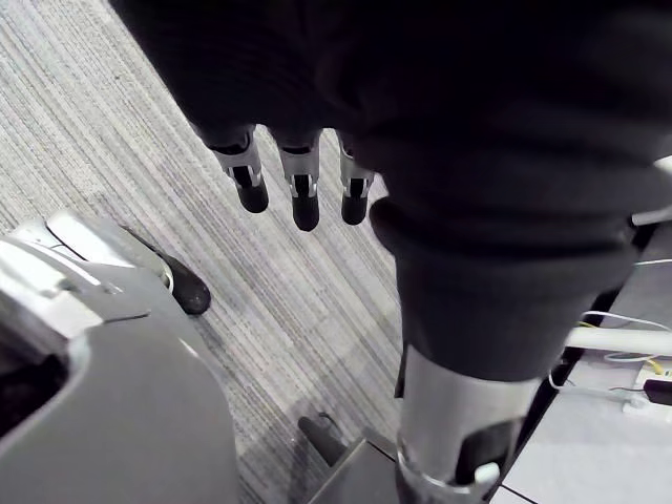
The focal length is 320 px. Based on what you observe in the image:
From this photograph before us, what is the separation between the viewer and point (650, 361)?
70.8 centimetres

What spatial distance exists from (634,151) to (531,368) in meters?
0.05

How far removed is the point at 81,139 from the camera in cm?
50.1

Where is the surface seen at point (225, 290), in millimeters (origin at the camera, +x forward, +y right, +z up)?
(569, -212, -47)

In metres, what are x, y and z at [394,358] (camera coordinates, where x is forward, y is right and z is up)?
(0.704, 0.114, -0.210)

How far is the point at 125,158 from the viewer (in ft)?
1.72

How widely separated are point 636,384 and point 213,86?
0.96m

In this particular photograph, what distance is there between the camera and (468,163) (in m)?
0.05

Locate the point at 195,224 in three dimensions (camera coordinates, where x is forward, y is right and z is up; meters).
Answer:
(0.559, -0.261, 0.071)

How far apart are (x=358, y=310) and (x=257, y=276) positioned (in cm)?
22.4

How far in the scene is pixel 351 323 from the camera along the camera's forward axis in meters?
0.67

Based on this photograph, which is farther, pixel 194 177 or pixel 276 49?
pixel 194 177

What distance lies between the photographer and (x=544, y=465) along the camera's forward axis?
683 millimetres

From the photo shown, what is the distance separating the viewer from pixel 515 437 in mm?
94

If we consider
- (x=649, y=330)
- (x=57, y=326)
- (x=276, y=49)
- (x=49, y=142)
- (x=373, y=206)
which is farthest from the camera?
(x=649, y=330)

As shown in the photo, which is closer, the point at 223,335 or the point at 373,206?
the point at 373,206

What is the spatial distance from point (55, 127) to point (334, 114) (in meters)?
0.64

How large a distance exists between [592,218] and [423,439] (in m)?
0.07

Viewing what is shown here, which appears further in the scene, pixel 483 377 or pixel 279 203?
pixel 279 203

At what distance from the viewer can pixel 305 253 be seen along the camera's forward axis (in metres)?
0.64

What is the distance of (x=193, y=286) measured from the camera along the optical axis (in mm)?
518

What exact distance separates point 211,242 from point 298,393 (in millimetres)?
327

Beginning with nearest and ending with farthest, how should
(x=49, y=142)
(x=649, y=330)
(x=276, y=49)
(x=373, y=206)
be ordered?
(x=276, y=49)
(x=373, y=206)
(x=49, y=142)
(x=649, y=330)
